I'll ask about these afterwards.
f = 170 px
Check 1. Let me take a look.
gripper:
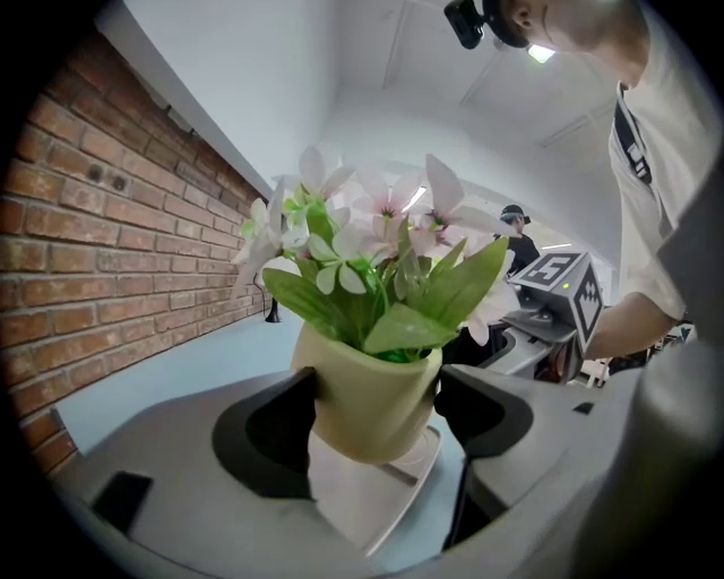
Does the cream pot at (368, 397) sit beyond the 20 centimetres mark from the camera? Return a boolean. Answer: false
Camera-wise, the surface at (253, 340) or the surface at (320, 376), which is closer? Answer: the surface at (320, 376)
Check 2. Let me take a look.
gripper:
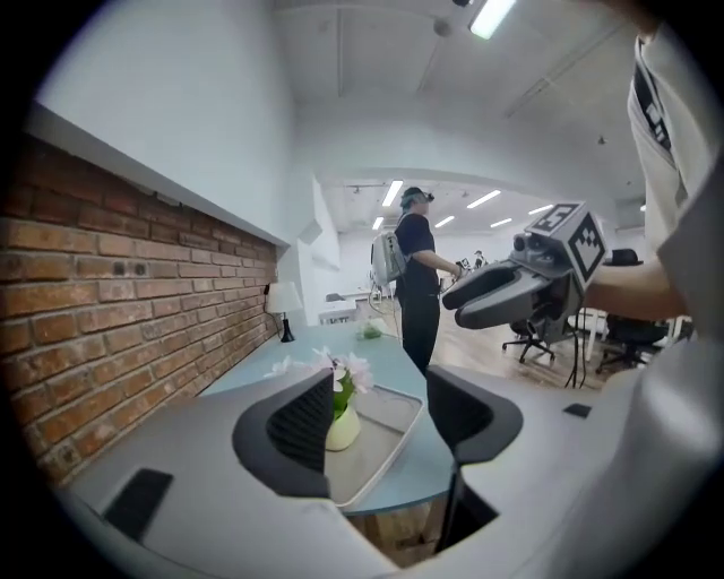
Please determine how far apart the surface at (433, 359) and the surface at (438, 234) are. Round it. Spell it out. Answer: three hundred seventy-nine centimetres
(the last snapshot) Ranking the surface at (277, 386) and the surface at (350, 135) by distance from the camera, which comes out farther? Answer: the surface at (350, 135)
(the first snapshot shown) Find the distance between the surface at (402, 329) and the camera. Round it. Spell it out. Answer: nine centimetres
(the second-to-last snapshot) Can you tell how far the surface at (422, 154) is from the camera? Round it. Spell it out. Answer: one hundred twenty-seven centimetres
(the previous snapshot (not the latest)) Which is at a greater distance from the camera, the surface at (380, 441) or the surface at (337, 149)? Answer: the surface at (337, 149)
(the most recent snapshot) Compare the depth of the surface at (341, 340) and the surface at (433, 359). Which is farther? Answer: the surface at (433, 359)
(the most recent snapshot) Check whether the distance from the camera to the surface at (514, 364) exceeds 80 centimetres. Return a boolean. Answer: true
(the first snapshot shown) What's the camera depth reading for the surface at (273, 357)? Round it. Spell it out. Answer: forty-seven centimetres
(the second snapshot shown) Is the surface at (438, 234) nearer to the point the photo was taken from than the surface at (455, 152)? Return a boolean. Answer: false
